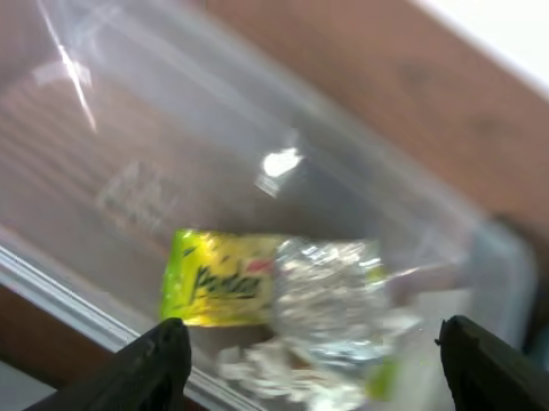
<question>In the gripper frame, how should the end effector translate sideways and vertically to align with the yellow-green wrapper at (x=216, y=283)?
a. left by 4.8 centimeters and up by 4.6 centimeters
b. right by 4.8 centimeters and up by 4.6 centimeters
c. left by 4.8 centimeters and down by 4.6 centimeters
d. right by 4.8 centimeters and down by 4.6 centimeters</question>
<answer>c</answer>
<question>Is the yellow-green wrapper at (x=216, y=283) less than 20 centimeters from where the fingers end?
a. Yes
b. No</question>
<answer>a</answer>
